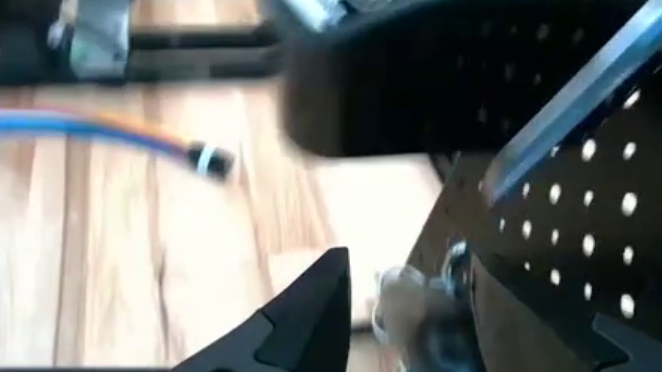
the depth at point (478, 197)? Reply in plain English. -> Depth: 24 cm.
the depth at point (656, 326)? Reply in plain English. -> Depth: 15 cm.
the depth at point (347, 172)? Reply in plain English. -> Depth: 47 cm.
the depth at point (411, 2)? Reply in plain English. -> Depth: 9 cm.
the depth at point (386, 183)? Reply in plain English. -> Depth: 47 cm.
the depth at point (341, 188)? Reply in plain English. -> Depth: 46 cm.
